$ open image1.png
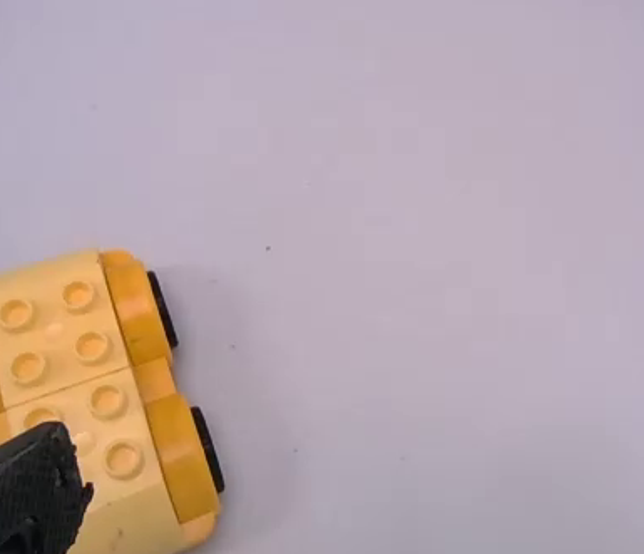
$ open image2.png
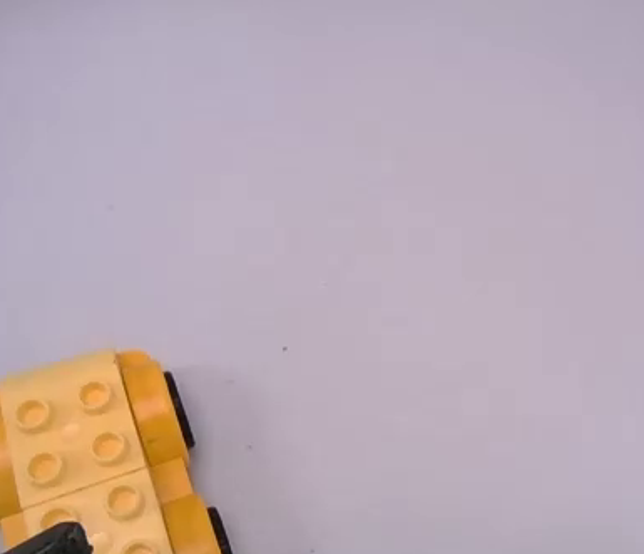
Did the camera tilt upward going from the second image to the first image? no
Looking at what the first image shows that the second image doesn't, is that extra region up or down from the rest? down
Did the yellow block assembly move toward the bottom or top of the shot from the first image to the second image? bottom
